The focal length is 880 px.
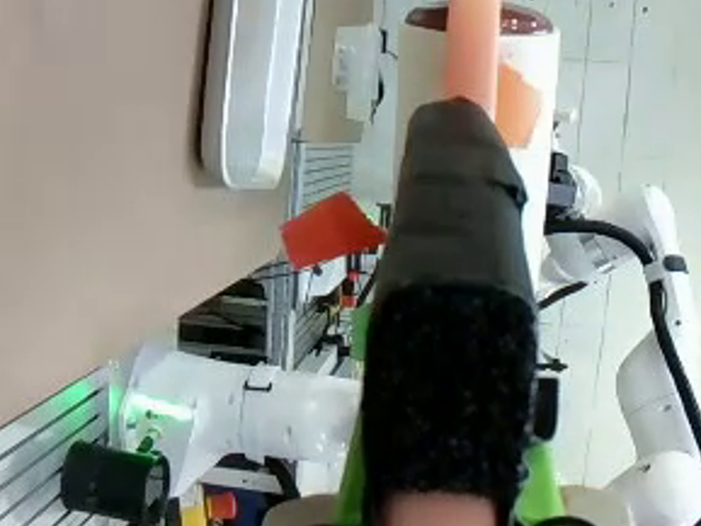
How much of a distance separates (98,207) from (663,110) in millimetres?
3989

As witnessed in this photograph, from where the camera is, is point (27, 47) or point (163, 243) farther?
point (163, 243)

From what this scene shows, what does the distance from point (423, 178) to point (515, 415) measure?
0.139 ft

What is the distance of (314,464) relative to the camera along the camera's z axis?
44.92 inches

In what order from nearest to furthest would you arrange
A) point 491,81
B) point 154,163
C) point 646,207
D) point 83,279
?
point 491,81 → point 83,279 → point 154,163 → point 646,207

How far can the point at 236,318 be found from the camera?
93.50 inches

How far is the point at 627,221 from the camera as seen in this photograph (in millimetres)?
1153

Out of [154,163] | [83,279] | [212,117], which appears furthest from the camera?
[212,117]

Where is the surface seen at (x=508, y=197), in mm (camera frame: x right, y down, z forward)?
(22, -9, 122)

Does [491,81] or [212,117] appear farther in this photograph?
[212,117]

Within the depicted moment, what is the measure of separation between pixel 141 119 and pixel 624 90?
3886 millimetres

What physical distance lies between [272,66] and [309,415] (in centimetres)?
42.9

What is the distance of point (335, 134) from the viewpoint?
280.1cm

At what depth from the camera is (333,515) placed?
0.115 m

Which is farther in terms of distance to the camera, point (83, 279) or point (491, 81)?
point (83, 279)

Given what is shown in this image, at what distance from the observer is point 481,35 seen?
177 mm

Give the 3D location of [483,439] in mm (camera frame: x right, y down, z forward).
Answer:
(15, 20, 96)

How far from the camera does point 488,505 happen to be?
0.097m

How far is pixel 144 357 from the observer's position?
1076mm

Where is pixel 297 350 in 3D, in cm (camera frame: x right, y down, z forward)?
(-14.7, 24.2, 241.4)

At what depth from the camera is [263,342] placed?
2.346m

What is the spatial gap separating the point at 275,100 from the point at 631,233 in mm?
502

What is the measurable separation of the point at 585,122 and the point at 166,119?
3804 mm
